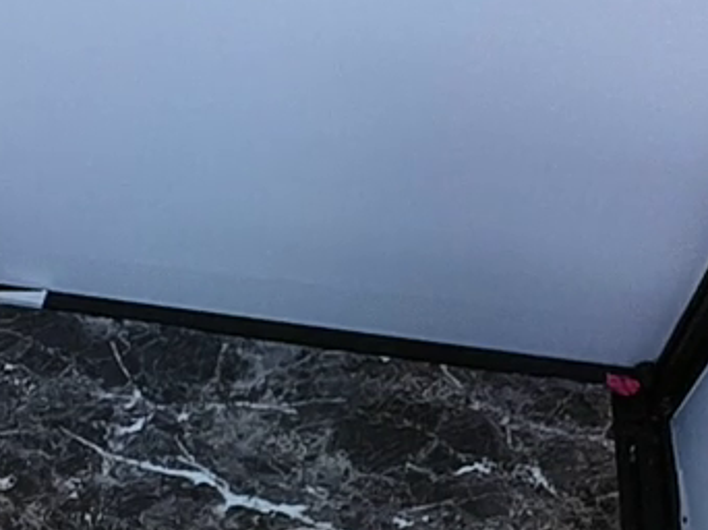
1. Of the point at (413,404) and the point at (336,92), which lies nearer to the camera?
the point at (336,92)
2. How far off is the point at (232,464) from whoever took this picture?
~486 millimetres
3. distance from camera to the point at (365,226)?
~526 millimetres
